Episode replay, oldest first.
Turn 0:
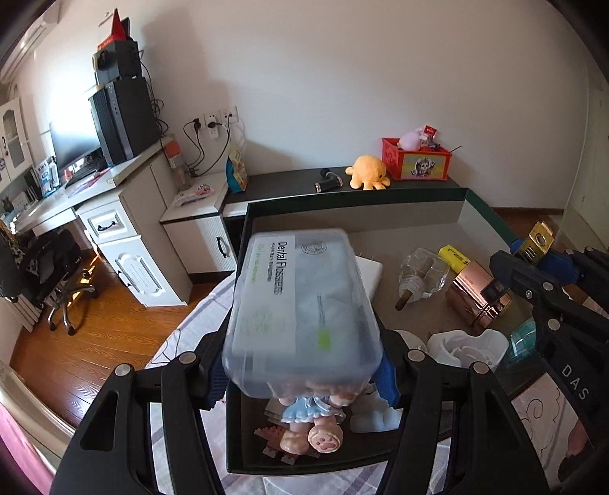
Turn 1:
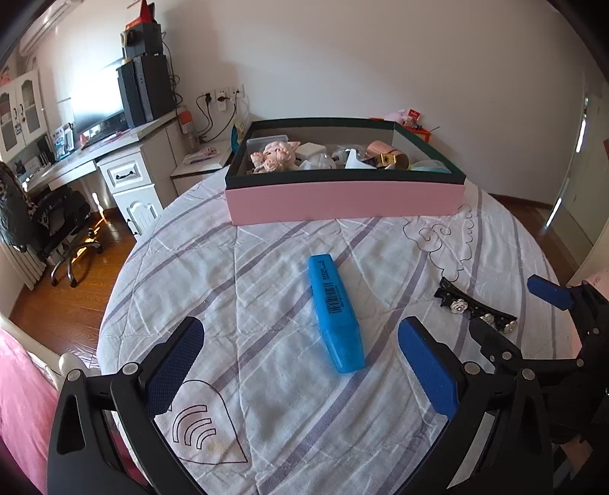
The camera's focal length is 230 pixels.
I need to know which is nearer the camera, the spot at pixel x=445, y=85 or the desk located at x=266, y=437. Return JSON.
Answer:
{"answer": "desk located at x=266, y=437"}
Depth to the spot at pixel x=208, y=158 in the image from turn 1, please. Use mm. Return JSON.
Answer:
{"answer_mm": 1075}
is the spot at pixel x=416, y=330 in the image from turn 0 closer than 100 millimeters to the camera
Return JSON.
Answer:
{"answer": false}
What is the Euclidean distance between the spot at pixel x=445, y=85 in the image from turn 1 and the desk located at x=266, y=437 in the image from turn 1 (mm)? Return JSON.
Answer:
{"answer_mm": 1751}
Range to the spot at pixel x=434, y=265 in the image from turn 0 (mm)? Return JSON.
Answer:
{"answer_mm": 206}
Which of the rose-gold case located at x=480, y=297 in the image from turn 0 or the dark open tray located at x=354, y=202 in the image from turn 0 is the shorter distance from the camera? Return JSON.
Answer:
{"answer": "rose-gold case"}
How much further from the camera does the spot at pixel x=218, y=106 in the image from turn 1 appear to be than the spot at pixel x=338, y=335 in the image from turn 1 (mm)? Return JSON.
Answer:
{"answer_mm": 970}
